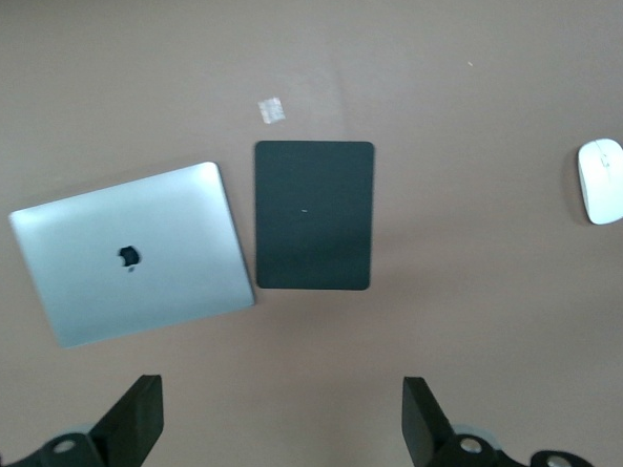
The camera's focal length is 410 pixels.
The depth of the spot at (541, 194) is 549 millimetres.
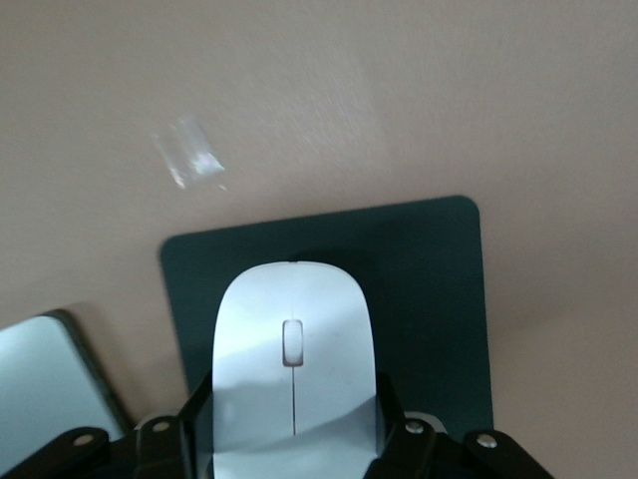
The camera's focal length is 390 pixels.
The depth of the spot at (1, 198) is 182 millimetres.
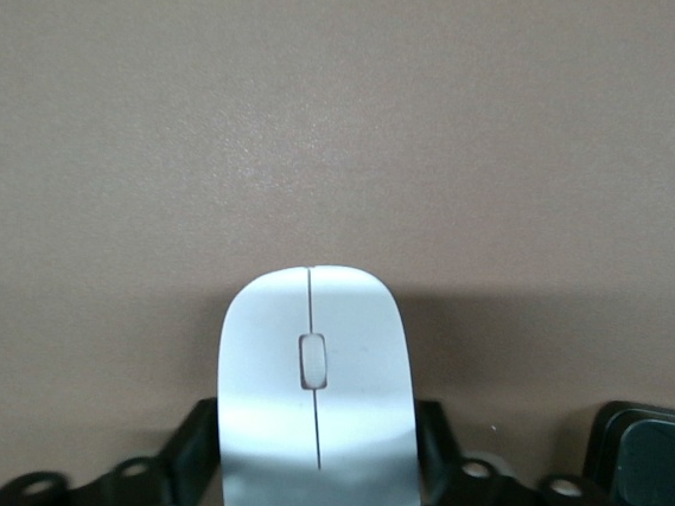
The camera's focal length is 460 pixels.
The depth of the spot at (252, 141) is 155 millimetres.
